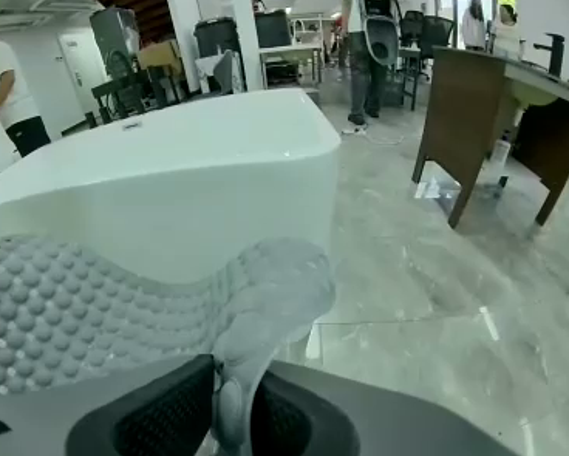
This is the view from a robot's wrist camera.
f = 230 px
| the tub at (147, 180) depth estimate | 317 mm |
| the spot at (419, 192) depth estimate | 1320 mm |
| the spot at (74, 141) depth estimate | 791 mm |
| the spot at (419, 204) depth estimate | 1227 mm |
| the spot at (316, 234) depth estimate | 426 mm |
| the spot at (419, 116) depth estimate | 2664 mm |
